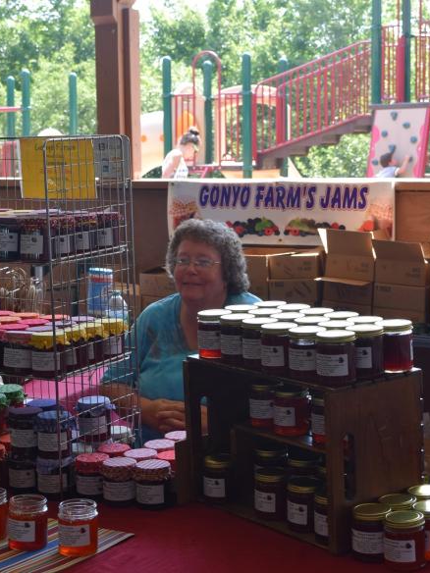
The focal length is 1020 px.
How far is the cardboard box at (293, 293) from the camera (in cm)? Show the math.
Edges: (268, 292), (318, 292)
Physical span ≈ 25.4 cm
Span in pixels = 318 - 268 = 50 px
Distance = focal length · physical span / span in pixels = 1020 · 25.4 / 50 = 518.2 cm
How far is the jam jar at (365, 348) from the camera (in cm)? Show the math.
Edges: (363, 323), (373, 377)
Physical span ≈ 12.6 cm
Span in pixels = √((373 - 363)² + (377 - 323)²) = 55 px
Distance = focal length · physical span / span in pixels = 1020 · 12.6 / 55 = 233.7 cm
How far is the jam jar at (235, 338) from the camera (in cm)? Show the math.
Edges: (237, 313), (227, 362)
Physical span ≈ 12.3 cm
Span in pixels = √((237 - 227)² + (362 - 313)²) = 50 px
Distance = focal length · physical span / span in pixels = 1020 · 12.3 / 50 = 250.9 cm
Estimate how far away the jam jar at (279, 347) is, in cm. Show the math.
Edges: (279, 322), (271, 372)
Physical span ≈ 11.9 cm
Span in pixels = √((279 - 271)² + (372 - 322)²) = 51 px
Distance = focal length · physical span / span in pixels = 1020 · 11.9 / 51 = 238.0 cm
